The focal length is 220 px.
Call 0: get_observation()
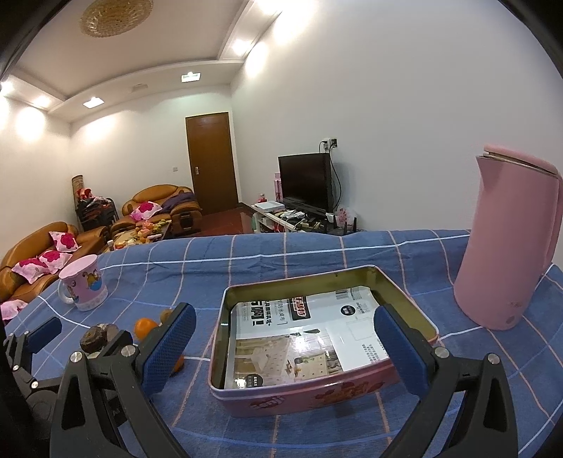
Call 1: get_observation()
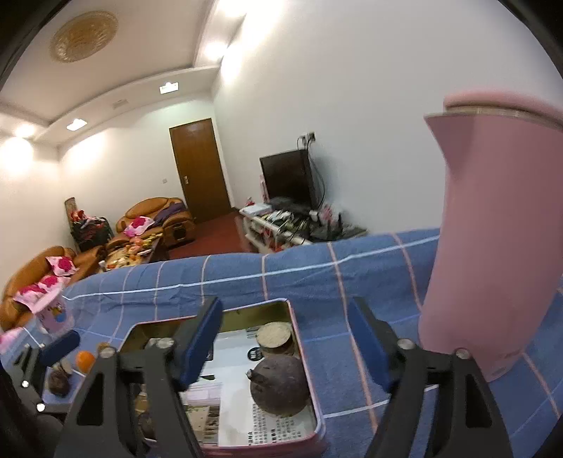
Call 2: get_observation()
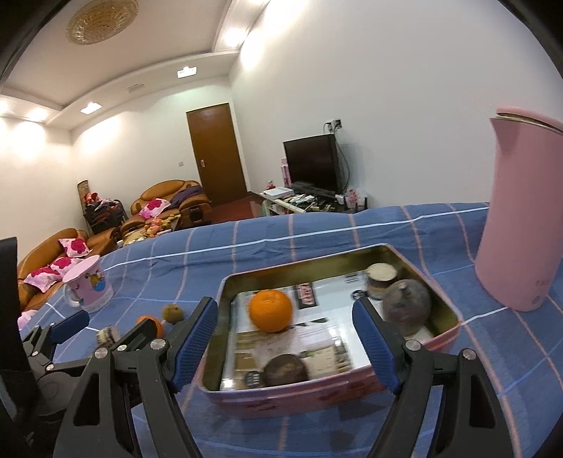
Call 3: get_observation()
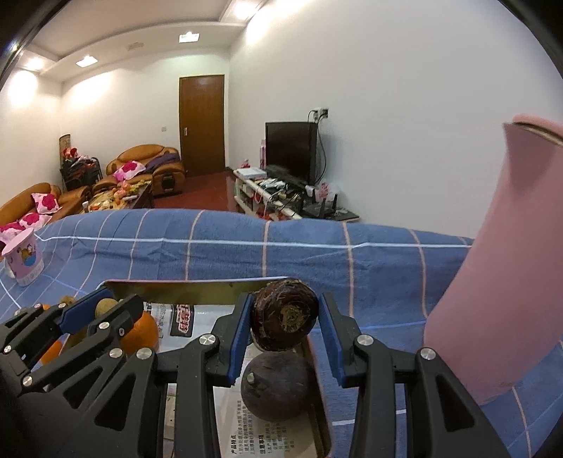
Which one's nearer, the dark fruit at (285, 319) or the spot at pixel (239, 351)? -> the spot at pixel (239, 351)
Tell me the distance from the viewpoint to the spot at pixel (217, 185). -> 3.40 m
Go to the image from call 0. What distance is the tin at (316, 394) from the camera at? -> 0.13 m
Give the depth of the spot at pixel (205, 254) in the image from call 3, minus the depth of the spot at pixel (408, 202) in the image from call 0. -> -0.85 m
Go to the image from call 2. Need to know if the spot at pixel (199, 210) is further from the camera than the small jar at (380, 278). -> yep
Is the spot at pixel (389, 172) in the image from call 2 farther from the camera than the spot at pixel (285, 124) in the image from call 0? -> nope
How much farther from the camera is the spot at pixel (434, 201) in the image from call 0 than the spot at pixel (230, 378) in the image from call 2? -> 0.75 m
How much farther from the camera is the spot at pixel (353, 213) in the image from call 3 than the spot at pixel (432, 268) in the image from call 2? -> 1.08 m
